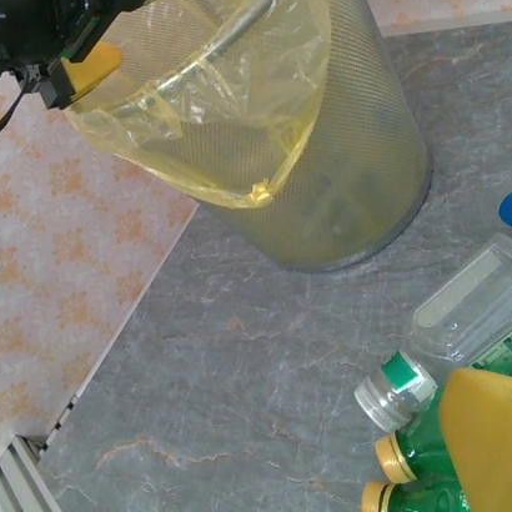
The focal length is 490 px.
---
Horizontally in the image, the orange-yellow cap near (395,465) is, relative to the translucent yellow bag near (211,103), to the right.
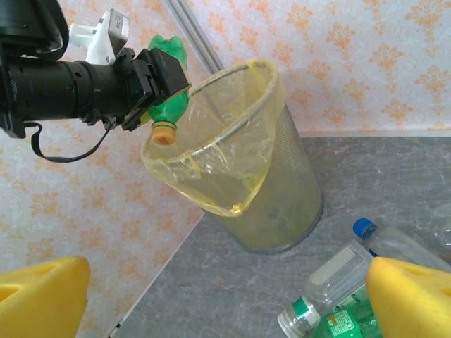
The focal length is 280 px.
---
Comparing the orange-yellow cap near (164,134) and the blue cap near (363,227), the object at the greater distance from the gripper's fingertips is the blue cap.
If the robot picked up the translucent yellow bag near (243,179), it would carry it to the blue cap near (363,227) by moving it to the right in the frame.
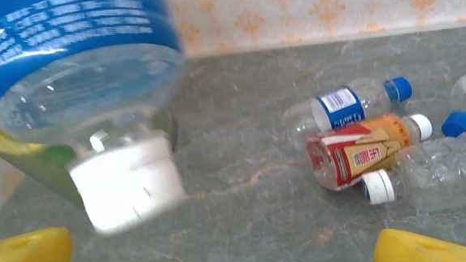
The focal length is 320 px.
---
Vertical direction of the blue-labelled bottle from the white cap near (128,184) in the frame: up
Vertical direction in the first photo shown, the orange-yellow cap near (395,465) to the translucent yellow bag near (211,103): up.
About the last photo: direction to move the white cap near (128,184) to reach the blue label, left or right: right
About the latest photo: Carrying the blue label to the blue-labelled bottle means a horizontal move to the left in the frame.
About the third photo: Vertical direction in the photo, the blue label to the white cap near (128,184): down.
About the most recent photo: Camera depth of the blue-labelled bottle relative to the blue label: closer.
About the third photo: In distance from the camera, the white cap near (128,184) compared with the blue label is closer.
